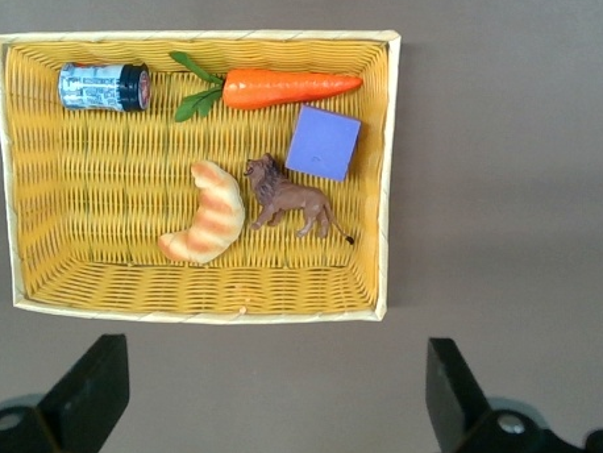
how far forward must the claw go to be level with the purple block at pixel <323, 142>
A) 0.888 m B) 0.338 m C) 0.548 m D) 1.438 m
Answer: B)
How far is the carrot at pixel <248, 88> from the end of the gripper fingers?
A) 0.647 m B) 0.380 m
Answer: B)
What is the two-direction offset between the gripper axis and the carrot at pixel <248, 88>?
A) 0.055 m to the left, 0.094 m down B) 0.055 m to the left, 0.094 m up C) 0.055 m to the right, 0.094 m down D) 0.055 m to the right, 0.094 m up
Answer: B)
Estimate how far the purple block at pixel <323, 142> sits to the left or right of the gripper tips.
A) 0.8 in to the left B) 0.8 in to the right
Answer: B)
